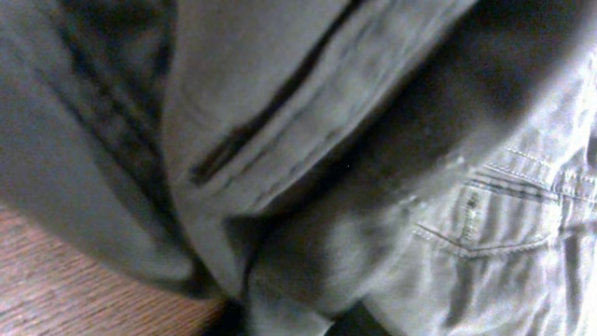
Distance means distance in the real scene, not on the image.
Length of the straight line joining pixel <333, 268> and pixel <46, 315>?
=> approx 0.081 m
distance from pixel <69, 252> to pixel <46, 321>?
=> That's roughly 0.021 m.
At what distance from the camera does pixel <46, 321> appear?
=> Depth: 0.081 m.
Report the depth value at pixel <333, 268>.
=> That's 0.095 m.
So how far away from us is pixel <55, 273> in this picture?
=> Pixel <55, 273> sits about 0.079 m away.
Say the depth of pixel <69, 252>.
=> Somewhere near 0.079 m.
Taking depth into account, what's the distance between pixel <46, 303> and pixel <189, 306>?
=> Around 0.038 m.
